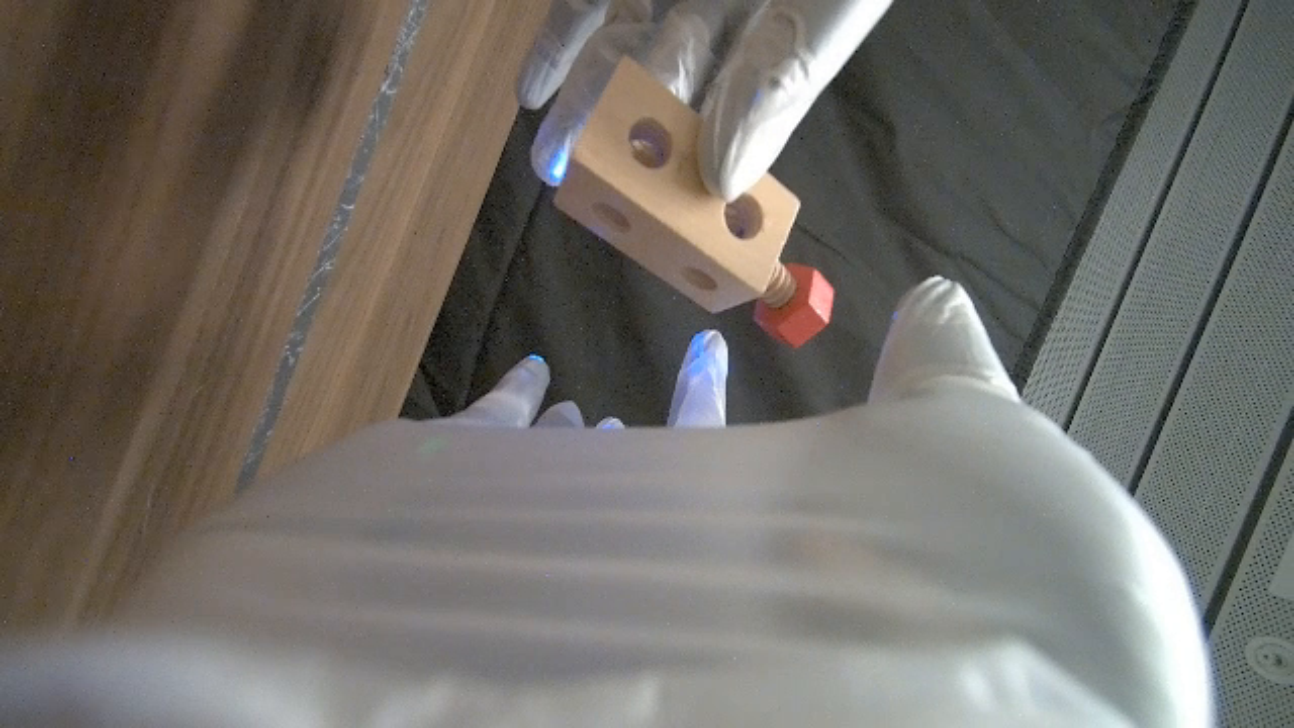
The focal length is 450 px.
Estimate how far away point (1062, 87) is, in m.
0.669
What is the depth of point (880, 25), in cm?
60.1
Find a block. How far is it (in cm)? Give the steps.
Pixel: (674, 187)
Endpoints: (585, 127), (776, 260)
Apparent span = √((776 - 585)² + (260 - 127)²) = 233 px
Actual span ≈ 5.6 cm
Distance = focal length · actual span / apparent span = 450 · 5.6 / 233 = 10.8 cm
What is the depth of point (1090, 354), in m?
1.263
